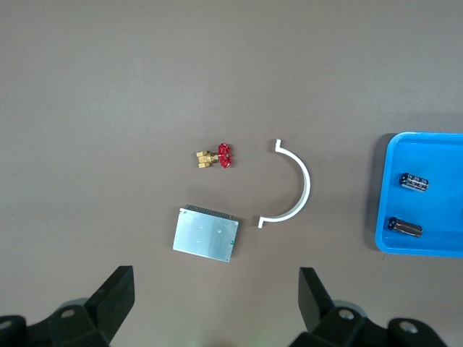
<question>how far forward along the gripper's axis is the red-handled brass valve at [206, 157] relative to the finger tips
Answer in inches.</question>
<answer>17.3 inches</answer>
<question>Which way should you move, and how far in each direction, so you point directly at the red-handled brass valve at [206, 157], in inches?</question>
<answer>1.9 inches to the left / 2.6 inches up</answer>
